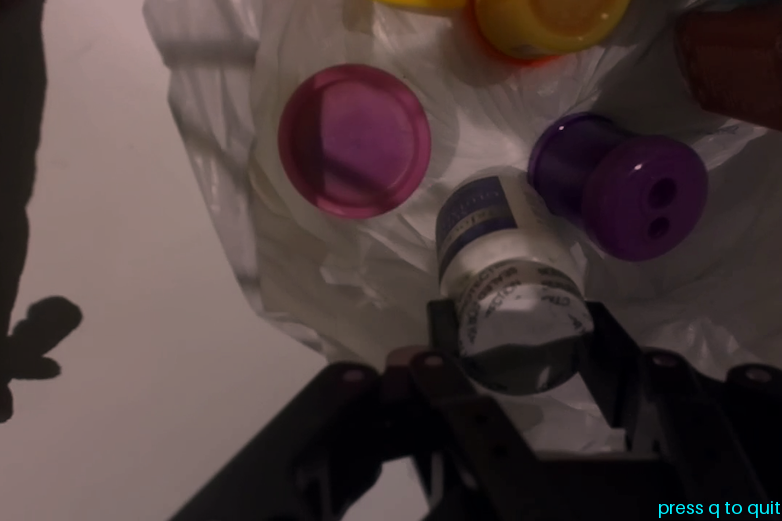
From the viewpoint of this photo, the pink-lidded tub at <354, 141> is 17.8 centimeters away.
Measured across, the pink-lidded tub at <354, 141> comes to 5.0 centimeters.
